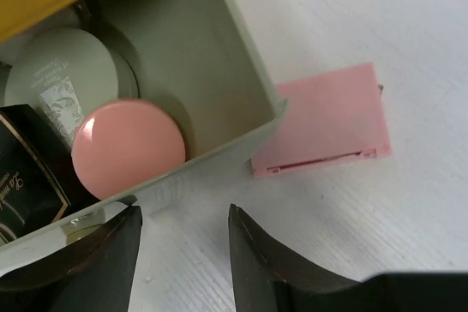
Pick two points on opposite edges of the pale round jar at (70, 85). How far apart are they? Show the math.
Real size ≈ 5.2 cm
Edge pixels: (46, 121), (100, 42)
Size in pixels = √((100 - 46)² + (121 - 42)²) = 96 px
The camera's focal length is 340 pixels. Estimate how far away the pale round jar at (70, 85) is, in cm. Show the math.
Distance from the camera = focal length · real size / size in pixels = 340 · 5.2 / 96 = 18.4 cm
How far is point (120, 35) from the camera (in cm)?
19.6
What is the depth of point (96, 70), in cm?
17.5
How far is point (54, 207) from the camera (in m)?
0.17
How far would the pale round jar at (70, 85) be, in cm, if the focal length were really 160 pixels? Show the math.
Distance from the camera = focal length · real size / size in pixels = 160 · 5.2 / 96 = 8.7 cm
